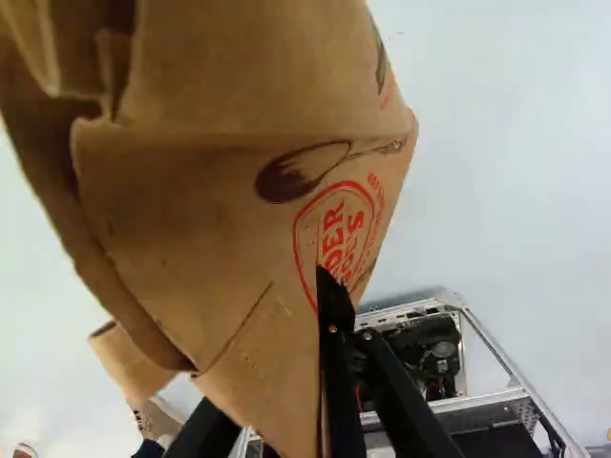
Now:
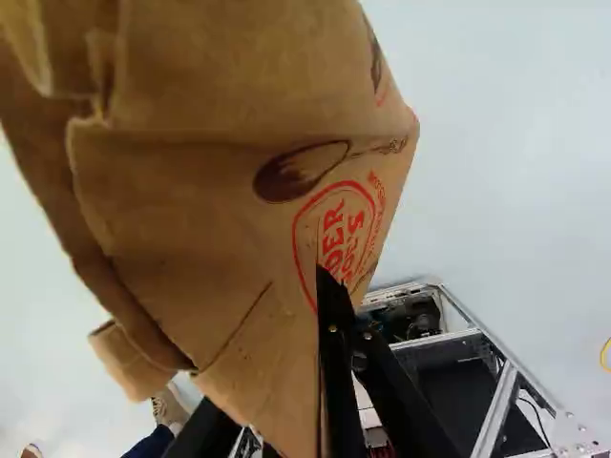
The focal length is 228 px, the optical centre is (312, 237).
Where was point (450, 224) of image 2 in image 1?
[477, 229]
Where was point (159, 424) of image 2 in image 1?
[146, 438]
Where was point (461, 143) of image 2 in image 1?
[506, 124]
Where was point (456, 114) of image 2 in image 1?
[505, 81]
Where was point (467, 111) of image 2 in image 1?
[519, 78]
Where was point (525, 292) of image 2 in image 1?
[550, 301]
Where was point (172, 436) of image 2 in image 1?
[161, 449]
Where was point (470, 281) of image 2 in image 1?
[491, 291]
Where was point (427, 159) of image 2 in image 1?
[459, 146]
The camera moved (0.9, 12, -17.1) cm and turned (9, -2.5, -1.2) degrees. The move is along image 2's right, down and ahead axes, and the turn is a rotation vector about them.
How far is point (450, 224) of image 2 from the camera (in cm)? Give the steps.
Same point in image 1: (477, 229)
Lens distortion: small
With the camera's turn undone = (477, 229) rotated by (-9, 2.5, 1.2) degrees = (494, 269)
Shift in y = 269 − 224 = 45 px
Pixels from centre = 269 − 237 = 32 px
Depth = (focal length × move down − pixels from centre × move ahead) / shift = (228 × 12 − 32 × (-17.1)) / 45 = (2736 − (-547.2)) / 45 = 3283.2 / 45 = 73.0 cm
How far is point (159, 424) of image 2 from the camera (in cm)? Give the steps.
Same point in image 1: (146, 438)
Lens distortion: too large to triangulate
Depth by eye ≈ 91.9 cm
